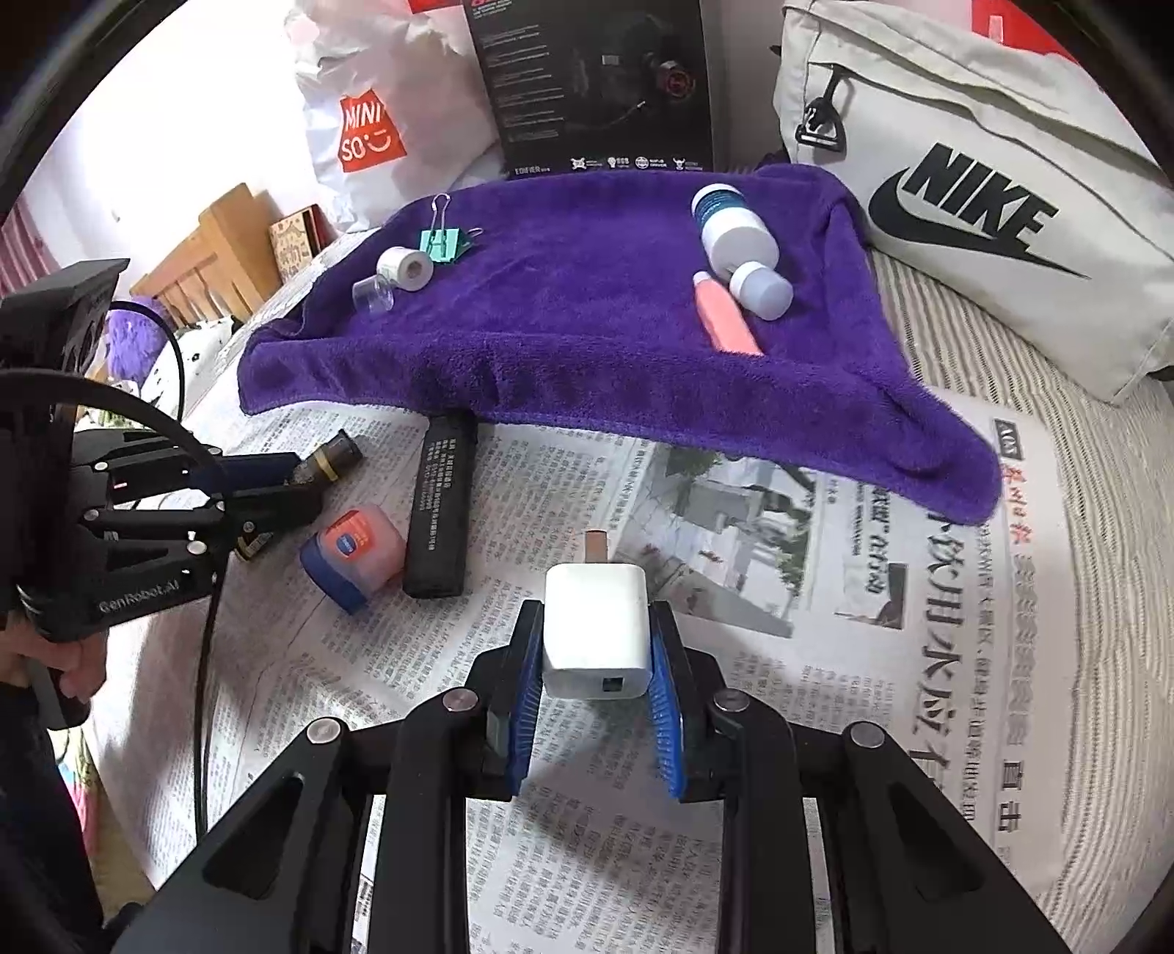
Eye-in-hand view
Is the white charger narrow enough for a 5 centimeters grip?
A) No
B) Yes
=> B)
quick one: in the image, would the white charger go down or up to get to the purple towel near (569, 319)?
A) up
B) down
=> A)
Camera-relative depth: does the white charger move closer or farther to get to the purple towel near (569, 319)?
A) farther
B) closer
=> A)
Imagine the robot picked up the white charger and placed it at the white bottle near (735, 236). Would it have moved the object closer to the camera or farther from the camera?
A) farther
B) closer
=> A)
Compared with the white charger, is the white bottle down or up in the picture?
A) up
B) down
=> A)
